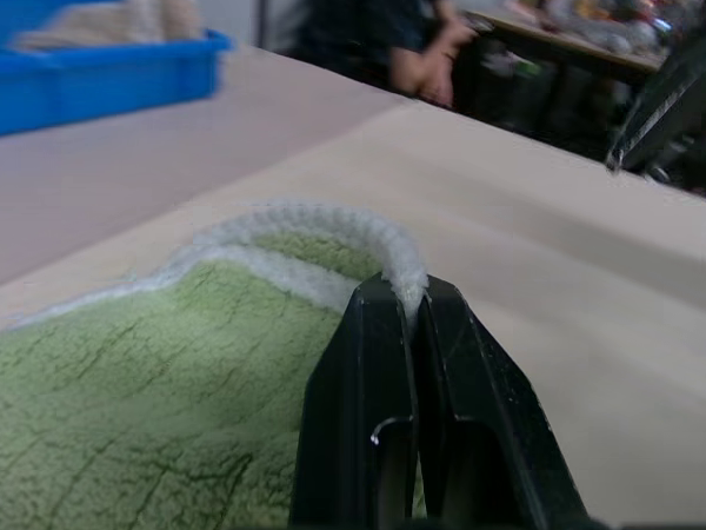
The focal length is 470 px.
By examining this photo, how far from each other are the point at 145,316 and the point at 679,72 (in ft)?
0.476

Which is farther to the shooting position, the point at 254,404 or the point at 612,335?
the point at 612,335

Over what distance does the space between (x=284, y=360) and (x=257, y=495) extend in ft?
0.113

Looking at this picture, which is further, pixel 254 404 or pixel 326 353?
pixel 254 404

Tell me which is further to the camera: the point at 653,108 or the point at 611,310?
the point at 611,310

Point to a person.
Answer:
[398,26]

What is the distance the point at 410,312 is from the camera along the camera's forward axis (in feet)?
0.253

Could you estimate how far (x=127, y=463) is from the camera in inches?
3.03

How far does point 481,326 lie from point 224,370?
0.184 feet

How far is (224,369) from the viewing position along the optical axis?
0.326ft

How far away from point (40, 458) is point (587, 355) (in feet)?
0.817

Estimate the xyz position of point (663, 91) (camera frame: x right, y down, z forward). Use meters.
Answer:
(0.079, -0.044, 0.116)

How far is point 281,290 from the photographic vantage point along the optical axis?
0.110m

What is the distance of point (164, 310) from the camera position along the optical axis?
0.111 meters

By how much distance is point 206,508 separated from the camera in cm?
6.9

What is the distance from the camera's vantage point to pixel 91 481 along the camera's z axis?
7.5cm

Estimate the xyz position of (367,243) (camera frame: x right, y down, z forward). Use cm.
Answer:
(0.3, -0.4, 9.3)

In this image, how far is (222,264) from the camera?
0.116m
